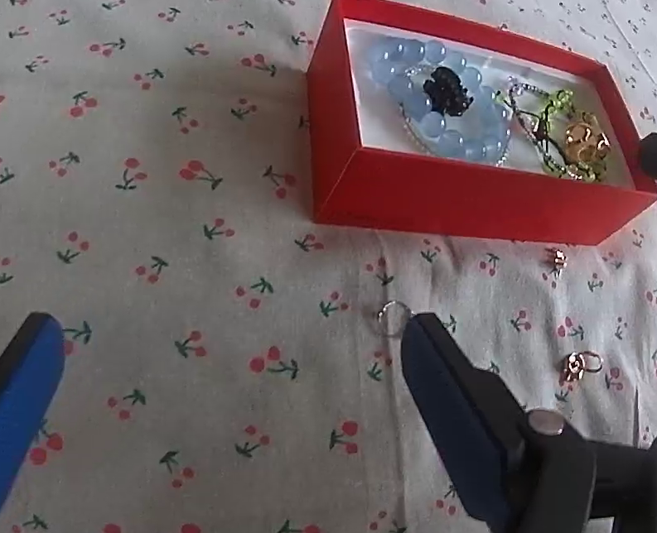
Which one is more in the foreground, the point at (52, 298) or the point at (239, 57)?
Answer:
The point at (52, 298), by the look of it.
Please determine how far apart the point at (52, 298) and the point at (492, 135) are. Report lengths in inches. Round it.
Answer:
Around 8 inches.
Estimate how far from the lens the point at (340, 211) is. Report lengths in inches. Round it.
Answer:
Maybe 8 inches.
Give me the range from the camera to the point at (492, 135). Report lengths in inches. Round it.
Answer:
About 9 inches.
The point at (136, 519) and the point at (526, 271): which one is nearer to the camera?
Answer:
the point at (136, 519)
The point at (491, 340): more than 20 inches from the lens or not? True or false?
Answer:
False.
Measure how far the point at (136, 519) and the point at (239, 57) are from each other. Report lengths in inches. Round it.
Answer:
About 8 inches, straight-line.
